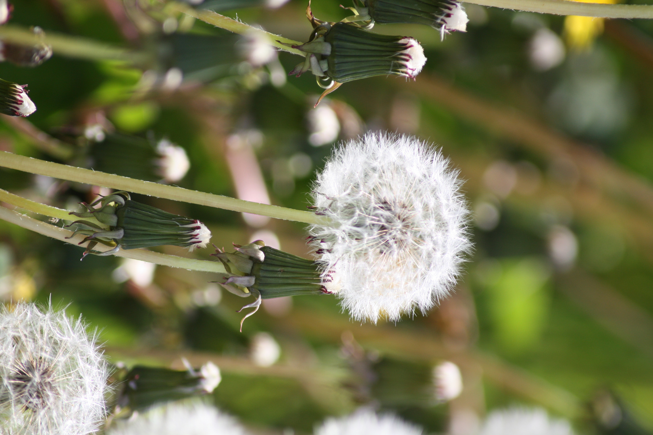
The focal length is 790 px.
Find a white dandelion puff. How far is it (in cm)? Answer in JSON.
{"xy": [389, 226], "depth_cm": 18.6}
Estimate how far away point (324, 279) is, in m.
0.183
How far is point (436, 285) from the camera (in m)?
0.188
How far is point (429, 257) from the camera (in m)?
0.187
